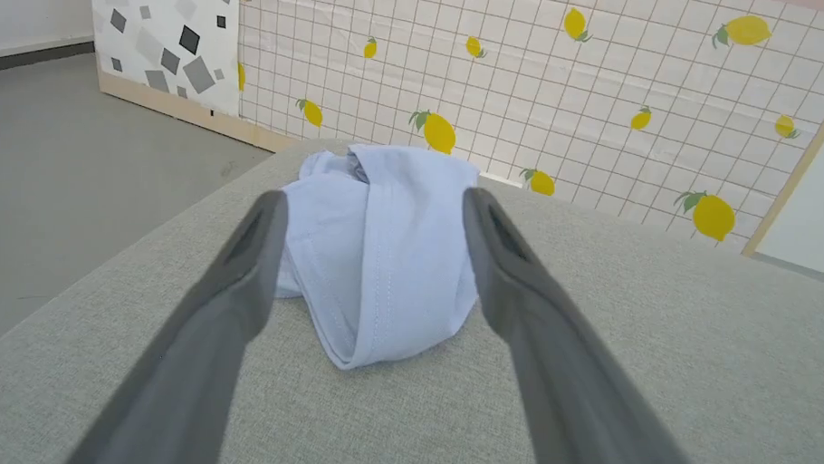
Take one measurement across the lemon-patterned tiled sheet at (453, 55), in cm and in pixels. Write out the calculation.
Actual span: about 125.7 cm
Edge pixels: (241, 6), (812, 139)
Apparent span = sqrt((812 - 241)^2 + (139 - 6)^2) = 586 px
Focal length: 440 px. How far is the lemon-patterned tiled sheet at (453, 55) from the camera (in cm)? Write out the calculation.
Distance from the camera = focal length * actual span / apparent span = 440 * 125.7 / 586 = 94.4 cm
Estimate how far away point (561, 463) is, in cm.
6.0
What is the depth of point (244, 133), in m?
1.325
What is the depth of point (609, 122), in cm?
91.0
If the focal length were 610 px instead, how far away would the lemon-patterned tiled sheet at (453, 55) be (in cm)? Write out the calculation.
Distance from the camera = focal length * actual span / apparent span = 610 * 125.7 / 586 = 130.8 cm
